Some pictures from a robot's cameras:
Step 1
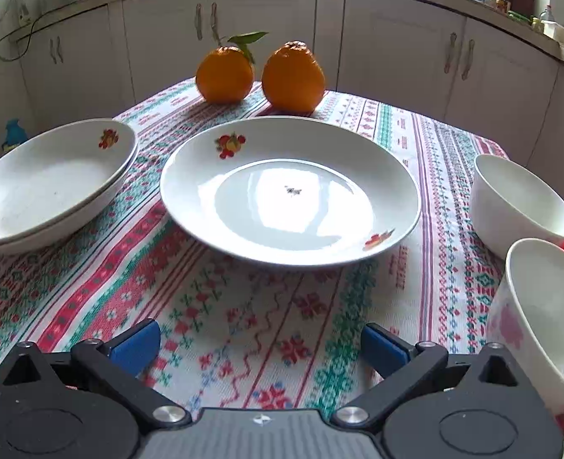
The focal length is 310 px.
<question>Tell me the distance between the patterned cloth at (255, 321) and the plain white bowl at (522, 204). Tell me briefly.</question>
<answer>Around 25.8 centimeters, point to point.</answer>
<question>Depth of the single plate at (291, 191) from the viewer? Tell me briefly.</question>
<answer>I'd estimate 24.1 centimeters.</answer>
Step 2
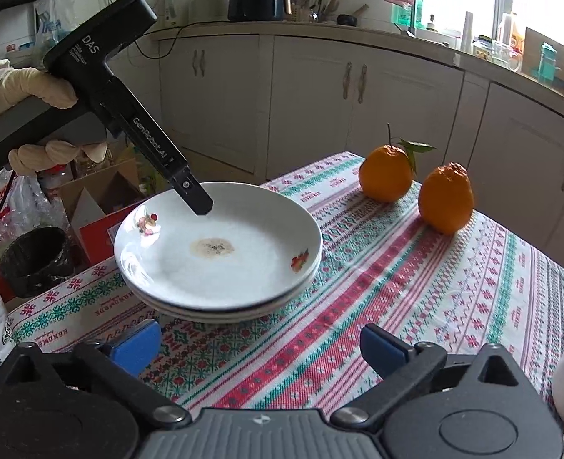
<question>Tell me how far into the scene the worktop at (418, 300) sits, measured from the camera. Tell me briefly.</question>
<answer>I'd estimate 27.8 centimeters.</answer>
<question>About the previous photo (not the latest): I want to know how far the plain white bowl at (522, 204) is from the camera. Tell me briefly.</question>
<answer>About 22.3 centimeters from the camera.</answer>
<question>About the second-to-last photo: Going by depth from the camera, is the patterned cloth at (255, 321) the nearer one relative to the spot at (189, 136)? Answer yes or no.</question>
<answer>Yes</answer>
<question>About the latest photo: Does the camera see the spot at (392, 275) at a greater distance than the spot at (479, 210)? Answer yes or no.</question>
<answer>No</answer>
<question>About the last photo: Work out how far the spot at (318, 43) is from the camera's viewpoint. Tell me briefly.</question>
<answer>About 99.7 centimeters from the camera.</answer>
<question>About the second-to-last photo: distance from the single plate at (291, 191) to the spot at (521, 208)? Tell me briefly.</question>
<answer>They're about 21.6 centimeters apart.</answer>
